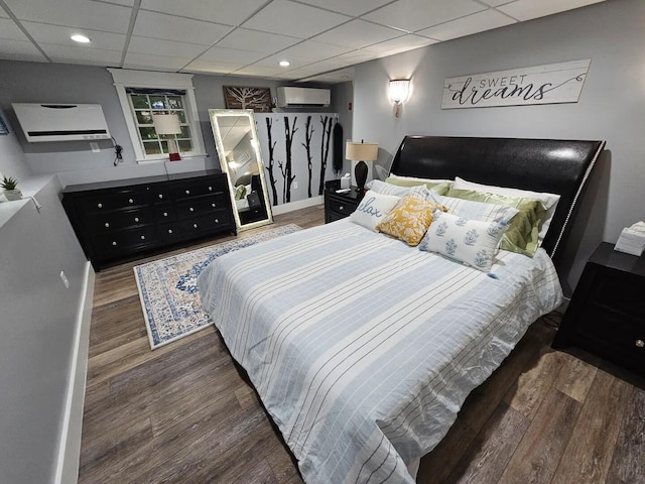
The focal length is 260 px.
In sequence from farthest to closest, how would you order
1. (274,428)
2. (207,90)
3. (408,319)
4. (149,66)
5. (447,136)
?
(207,90)
(149,66)
(447,136)
(274,428)
(408,319)

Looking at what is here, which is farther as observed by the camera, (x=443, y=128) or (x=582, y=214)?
(x=443, y=128)

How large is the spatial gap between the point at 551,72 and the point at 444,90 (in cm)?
78

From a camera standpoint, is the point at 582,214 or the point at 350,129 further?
the point at 350,129

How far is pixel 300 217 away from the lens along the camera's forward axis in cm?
453

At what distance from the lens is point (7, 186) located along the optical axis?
1.80 m

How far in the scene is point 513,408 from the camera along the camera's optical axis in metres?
1.47

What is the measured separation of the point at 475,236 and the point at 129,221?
354 cm

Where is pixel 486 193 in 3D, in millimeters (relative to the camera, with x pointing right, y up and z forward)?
(1233, 368, 1991)

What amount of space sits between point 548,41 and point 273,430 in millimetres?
3031

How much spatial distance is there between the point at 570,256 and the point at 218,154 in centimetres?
412

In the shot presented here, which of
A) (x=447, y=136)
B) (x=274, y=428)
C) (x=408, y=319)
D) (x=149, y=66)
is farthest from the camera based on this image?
(x=149, y=66)

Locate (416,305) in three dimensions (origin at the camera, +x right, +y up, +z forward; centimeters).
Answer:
(47, -31, 131)

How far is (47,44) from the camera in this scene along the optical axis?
2.13 meters

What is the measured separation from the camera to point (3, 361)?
100 centimetres

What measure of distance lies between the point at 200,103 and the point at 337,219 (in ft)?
8.59

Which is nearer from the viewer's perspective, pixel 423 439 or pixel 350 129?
pixel 423 439

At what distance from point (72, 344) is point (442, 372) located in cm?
229

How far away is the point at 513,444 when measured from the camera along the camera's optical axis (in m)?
1.31

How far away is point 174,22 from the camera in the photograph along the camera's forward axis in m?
1.79

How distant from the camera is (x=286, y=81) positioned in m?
4.38

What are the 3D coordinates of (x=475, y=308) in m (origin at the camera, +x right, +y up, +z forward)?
(0.75, -0.32, 1.29)

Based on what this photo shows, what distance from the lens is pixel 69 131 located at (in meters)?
2.96
